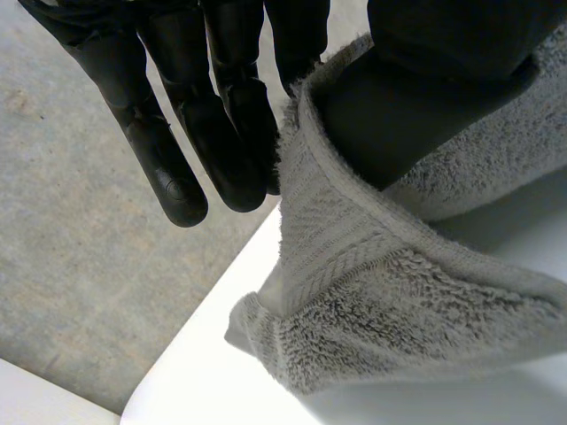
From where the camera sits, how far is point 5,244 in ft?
1.692

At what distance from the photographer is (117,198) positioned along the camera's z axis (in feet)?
1.843

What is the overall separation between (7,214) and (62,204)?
73 millimetres

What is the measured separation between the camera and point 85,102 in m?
0.535

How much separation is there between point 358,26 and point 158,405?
29.16 inches

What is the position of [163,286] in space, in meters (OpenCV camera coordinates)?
(-0.208, 0.122, 0.598)

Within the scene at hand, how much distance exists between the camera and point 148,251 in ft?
1.918

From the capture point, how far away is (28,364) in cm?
53.7

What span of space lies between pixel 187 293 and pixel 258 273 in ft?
0.531

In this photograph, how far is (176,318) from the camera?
0.610 meters

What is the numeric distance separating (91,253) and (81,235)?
0.034m

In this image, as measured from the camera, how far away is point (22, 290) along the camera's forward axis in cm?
52.8

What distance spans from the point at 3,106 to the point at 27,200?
0.453ft

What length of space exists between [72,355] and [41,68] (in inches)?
17.65

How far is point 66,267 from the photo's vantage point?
21.48 inches

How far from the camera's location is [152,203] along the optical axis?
580 mm

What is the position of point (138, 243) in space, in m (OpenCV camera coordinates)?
(-0.243, 0.046, 0.579)

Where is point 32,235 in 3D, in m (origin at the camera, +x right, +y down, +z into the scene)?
(-0.385, 0.030, 0.526)
